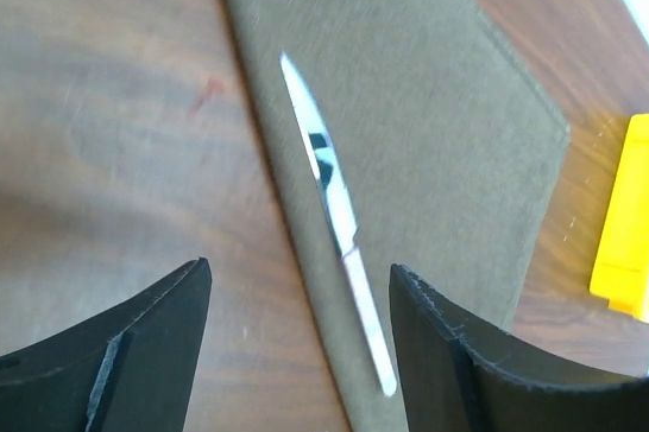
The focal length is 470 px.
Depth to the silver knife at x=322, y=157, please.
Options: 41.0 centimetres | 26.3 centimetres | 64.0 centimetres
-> 26.3 centimetres
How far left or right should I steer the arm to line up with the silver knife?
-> 0.8 centimetres to the right.
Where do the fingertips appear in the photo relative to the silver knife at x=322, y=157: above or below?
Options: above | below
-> below
